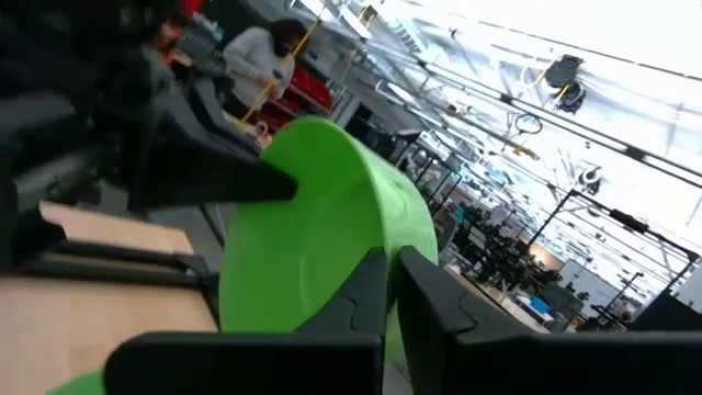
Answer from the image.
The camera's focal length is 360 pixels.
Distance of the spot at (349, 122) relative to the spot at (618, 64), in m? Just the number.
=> 3.22
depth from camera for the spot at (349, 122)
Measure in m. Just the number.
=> 5.27
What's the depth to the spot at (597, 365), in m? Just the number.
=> 0.03
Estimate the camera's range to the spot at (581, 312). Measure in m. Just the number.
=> 3.22
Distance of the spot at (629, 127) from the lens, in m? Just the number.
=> 3.61
